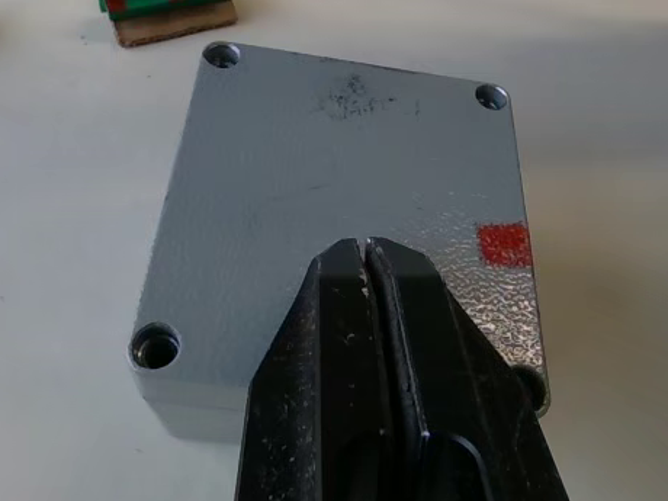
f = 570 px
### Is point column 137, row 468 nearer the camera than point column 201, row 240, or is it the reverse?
point column 201, row 240

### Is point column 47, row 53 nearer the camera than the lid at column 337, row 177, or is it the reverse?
lid at column 337, row 177

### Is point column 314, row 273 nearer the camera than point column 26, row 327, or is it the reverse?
point column 314, row 273

